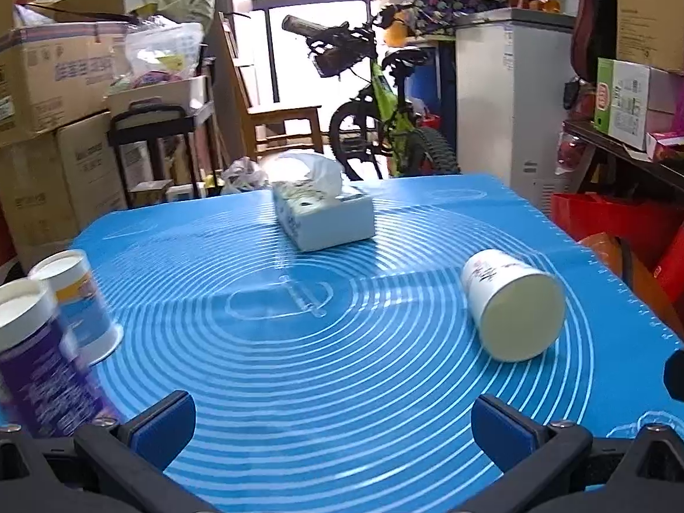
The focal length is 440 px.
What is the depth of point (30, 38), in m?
0.564
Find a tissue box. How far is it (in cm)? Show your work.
Location: (317, 220)
Edges: (323, 193), (323, 248)
Size in the image = 248 - 193 = 55 px
Real size ~ 5.9 cm
Distance from the camera = focal length * real size / size in the image = 440 * 5.9 / 55 = 47.2 cm
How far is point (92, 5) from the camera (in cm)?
85.0
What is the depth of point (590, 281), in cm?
37.1
